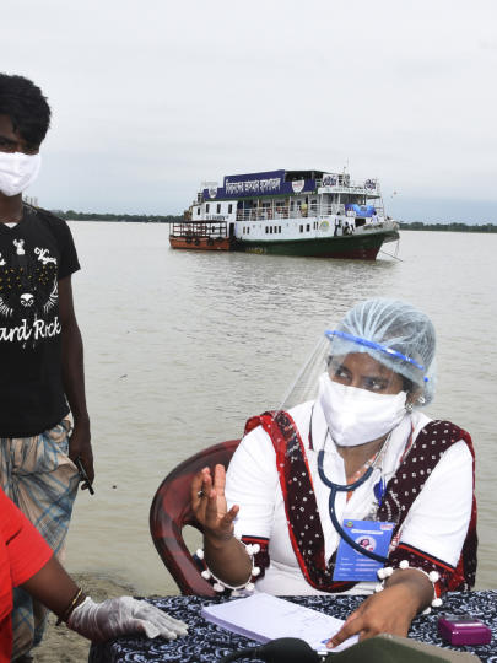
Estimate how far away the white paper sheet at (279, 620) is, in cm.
166.7
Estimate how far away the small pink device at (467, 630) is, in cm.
162.7
